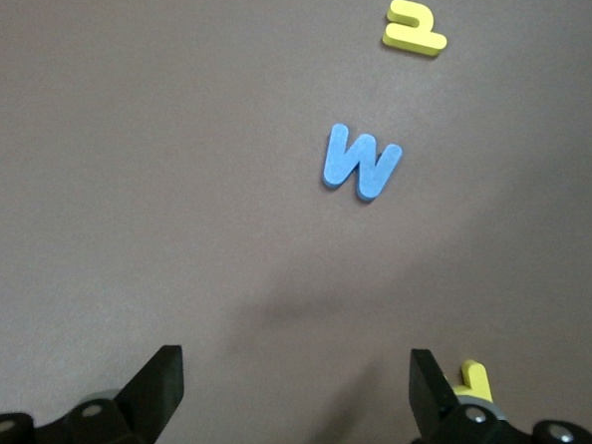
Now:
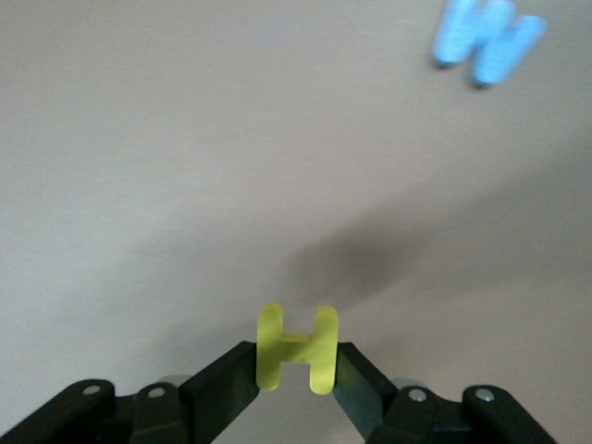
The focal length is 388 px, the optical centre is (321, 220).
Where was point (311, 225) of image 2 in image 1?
[229, 348]
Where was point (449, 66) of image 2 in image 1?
[335, 187]
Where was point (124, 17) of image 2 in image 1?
[32, 171]
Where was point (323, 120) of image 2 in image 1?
[230, 244]
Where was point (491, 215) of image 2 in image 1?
[397, 310]
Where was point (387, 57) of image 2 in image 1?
[281, 185]
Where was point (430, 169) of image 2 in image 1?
[334, 276]
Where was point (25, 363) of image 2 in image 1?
out of view
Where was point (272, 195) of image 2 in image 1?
[186, 322]
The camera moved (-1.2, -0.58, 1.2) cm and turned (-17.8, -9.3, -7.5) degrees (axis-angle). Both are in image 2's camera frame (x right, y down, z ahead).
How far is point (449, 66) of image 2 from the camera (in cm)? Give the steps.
Same point in image 1: (335, 187)
Lens distortion: small
Corrected for the turn = (335, 187) rotated by (17.8, 9.3, 7.5) degrees = (416, 63)
Disparity in x = 416 - 449 = -33 px
Pixels from centre = 416 - 321 = 95 px
Depth = (focal length × move right - pixels from centre × move ahead) / disparity = (388 × (-1.2) - 95 × 1.2) / (-33) = (-465.6 - 114) / (-33) = -579.6 / (-33) = 17.6 cm
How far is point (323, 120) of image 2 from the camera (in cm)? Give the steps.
Same point in image 1: (230, 244)
Lens distortion: small
Corrected for the turn = (230, 244) rotated by (17.8, 9.3, 7.5) degrees = (299, 114)
Disparity in x = 299 - 323 = -24 px
Pixels from centre = 299 - 321 = -22 px
Depth = (focal length × move right - pixels from centre × move ahead) / disparity = (388 × (-1.2) - (-22) × 1.2) / (-24) = (-465.6 - (-26.4)) / (-24) = -439.2 / (-24) = 18.3 cm
